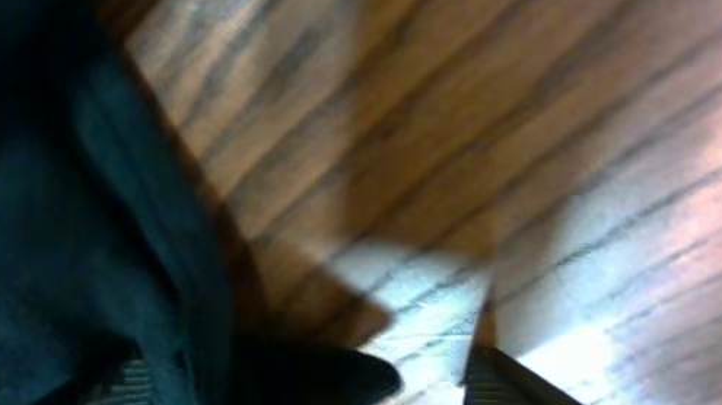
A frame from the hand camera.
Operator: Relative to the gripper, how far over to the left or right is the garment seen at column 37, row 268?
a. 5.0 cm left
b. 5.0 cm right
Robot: a
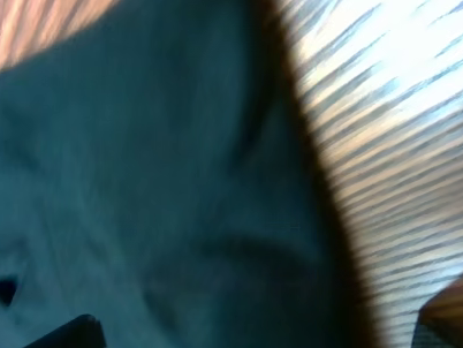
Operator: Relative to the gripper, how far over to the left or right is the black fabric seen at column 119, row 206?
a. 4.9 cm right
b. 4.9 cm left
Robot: b
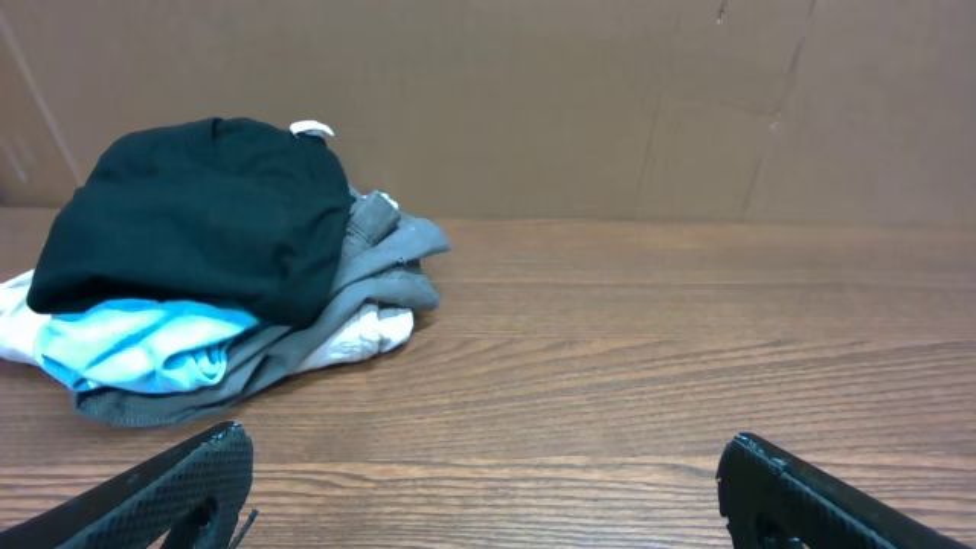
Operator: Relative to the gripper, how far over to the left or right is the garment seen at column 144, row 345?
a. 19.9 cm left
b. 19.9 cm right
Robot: a
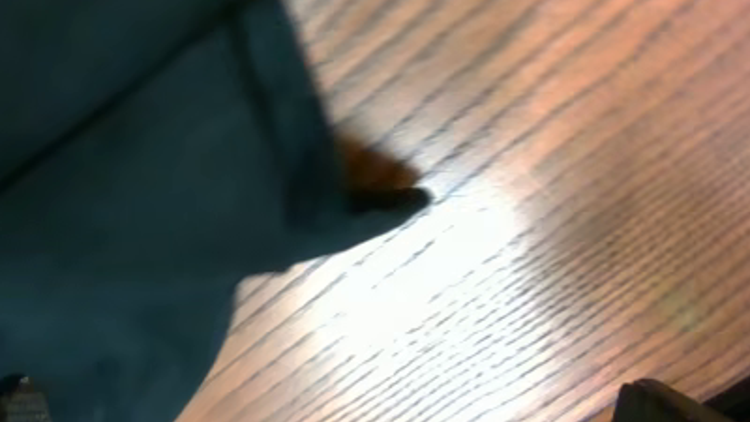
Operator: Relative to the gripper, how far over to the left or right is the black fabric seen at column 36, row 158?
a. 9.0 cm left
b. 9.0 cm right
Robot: a
